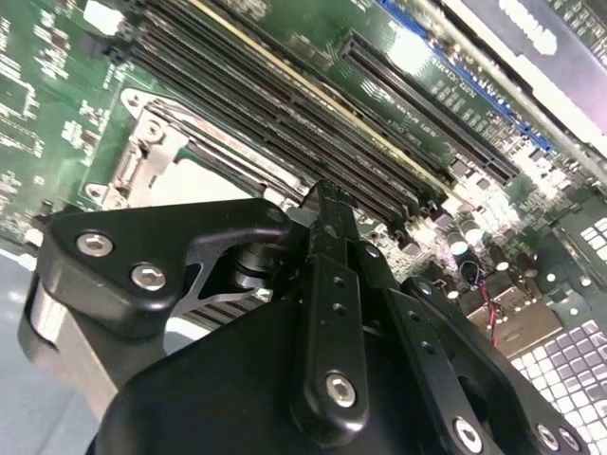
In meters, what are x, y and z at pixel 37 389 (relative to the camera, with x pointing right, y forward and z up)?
(-0.122, 0.172, -0.076)

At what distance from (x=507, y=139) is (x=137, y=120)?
0.155 meters

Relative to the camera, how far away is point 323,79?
14.5cm

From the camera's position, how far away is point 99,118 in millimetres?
161

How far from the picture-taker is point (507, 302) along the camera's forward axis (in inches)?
7.55

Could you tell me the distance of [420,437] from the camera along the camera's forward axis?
0.215 ft

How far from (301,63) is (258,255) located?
7.9cm

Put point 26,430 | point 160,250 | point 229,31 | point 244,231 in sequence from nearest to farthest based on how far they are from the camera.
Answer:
point 160,250 < point 244,231 < point 229,31 < point 26,430

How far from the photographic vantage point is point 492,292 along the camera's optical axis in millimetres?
194

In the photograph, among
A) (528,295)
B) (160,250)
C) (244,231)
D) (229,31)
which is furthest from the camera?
(528,295)

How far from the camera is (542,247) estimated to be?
186mm

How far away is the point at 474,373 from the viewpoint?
0.308ft

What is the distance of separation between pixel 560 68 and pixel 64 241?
0.326ft

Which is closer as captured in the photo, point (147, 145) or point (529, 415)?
point (529, 415)

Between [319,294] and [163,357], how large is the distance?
0.113 feet

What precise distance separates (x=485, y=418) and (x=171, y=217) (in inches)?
3.40

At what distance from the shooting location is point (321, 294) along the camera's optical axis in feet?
0.275

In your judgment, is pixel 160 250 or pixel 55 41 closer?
pixel 160 250

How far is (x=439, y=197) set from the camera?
165 mm

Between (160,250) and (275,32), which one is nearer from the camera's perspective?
(160,250)

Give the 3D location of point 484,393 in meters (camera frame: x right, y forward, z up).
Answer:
(0.044, 0.091, -0.041)

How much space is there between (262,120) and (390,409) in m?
0.120

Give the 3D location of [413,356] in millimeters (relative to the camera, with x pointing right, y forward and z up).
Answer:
(23, 77, -27)
